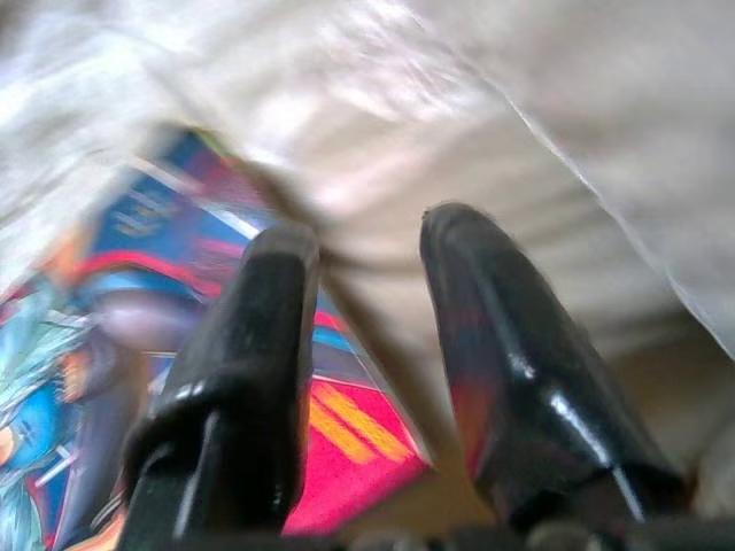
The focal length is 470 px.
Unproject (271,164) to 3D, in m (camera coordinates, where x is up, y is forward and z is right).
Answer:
(0.044, 0.187, -0.036)

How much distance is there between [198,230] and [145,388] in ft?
0.213

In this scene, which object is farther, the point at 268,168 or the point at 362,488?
the point at 268,168

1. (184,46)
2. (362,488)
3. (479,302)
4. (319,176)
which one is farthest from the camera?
(184,46)

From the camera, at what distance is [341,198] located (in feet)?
0.571

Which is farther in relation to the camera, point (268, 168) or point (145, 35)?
point (145, 35)

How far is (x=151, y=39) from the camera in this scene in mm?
232

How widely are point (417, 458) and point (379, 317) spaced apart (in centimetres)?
4.8

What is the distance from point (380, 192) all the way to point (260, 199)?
0.163 ft

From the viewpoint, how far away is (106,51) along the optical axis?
244 mm

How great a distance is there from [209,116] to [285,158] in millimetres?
47

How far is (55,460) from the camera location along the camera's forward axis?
7.14 inches

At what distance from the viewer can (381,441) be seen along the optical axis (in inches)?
5.69

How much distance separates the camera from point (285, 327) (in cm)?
6.2

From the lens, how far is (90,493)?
173 mm

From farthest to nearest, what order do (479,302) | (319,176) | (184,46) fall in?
(184,46) > (319,176) > (479,302)

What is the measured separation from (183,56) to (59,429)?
0.571 feet

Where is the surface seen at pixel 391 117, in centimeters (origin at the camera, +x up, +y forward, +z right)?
(5.6, 16.5, 1.1)

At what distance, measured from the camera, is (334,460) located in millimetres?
146

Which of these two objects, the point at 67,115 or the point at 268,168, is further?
the point at 67,115

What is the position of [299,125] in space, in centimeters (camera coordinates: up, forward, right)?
(5.9, 18.5, -2.5)

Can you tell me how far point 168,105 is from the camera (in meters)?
0.216

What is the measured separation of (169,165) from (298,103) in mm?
63
